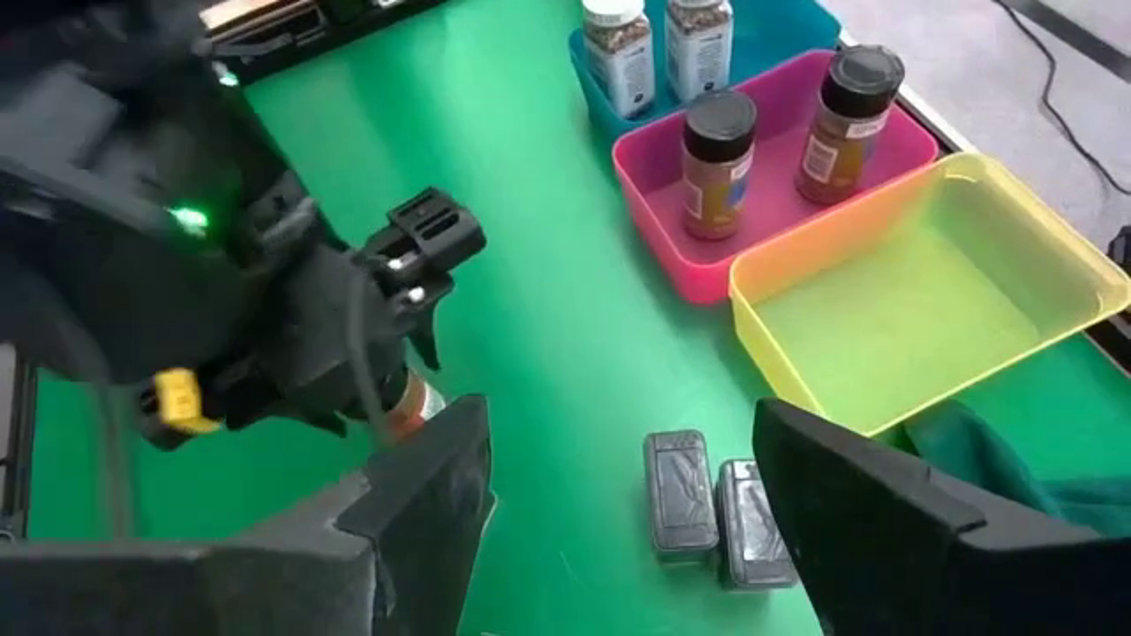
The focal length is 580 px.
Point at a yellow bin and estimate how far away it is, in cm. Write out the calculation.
Position in the image: (902, 297)
Opposite edges: (874, 191), (971, 383)
Apparent span = √((971 - 874)² + (383 - 191)²) = 215 px
True span ≈ 13.6 cm
Distance = focal length · true span / apparent span = 580 · 13.6 / 215 = 36.7 cm
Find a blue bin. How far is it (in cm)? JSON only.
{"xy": [783, 27], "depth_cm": 48.8}
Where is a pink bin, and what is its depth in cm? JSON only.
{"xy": [787, 205], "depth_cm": 44.1}
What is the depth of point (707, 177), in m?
0.377
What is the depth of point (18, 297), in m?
0.150
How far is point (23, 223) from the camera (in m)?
0.140
